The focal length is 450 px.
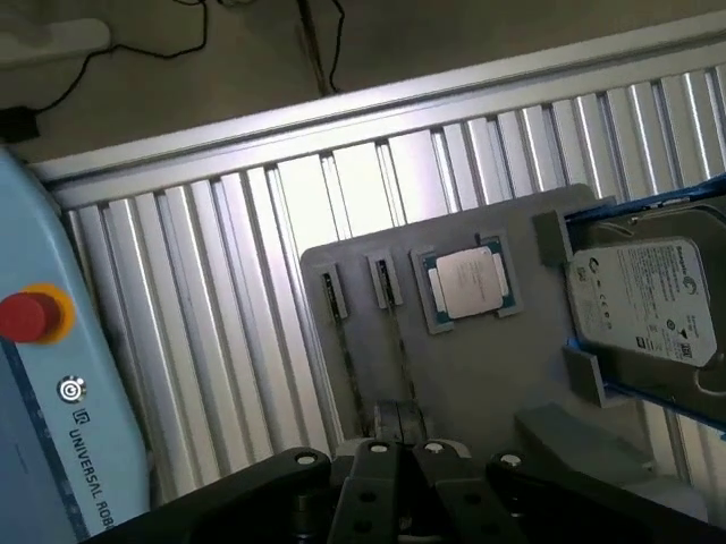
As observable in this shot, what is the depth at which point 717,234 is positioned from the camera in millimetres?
174

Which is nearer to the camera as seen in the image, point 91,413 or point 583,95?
point 91,413

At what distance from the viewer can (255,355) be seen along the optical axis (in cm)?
31.5

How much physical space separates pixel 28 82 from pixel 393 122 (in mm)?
1299

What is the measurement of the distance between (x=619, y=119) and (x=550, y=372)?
18.6 centimetres

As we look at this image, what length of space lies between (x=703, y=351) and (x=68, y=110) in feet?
4.639

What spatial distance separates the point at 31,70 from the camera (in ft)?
3.805

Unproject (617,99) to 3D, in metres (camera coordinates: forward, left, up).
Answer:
(0.314, -0.182, 0.127)

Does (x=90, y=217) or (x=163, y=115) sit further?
(x=163, y=115)

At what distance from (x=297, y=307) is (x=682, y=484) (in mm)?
229

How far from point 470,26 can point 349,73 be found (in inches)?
13.09

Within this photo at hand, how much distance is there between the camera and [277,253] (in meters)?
0.312

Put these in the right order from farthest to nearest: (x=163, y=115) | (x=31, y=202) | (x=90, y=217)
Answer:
1. (x=163, y=115)
2. (x=90, y=217)
3. (x=31, y=202)

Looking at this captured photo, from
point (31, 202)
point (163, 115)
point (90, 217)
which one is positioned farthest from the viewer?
point (163, 115)

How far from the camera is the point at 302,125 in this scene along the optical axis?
0.312 meters

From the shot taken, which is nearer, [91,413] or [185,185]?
[91,413]

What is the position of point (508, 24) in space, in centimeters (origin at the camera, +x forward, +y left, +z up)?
(113.6, -37.6, 65.0)

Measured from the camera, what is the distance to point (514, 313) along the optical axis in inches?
11.67

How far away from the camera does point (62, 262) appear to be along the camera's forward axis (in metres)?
0.269

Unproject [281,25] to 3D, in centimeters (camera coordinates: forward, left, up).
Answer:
(115.9, 21.0, 66.0)

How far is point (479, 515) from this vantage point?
0.078m

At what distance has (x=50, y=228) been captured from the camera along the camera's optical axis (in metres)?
0.269

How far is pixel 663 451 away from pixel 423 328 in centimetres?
19.6
